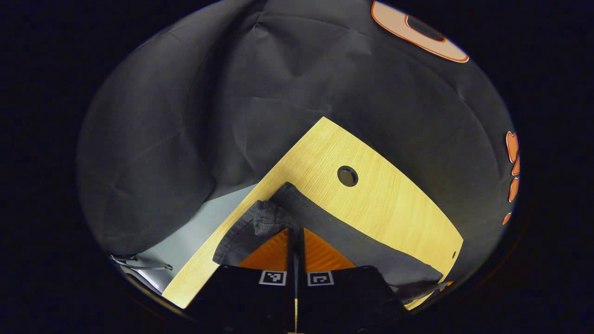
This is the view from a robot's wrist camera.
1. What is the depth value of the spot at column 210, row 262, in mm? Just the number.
159
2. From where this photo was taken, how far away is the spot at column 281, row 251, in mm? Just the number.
101
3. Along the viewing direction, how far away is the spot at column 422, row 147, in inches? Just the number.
10.9
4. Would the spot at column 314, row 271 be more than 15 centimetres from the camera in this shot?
No.
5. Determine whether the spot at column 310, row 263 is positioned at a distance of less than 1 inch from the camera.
No.
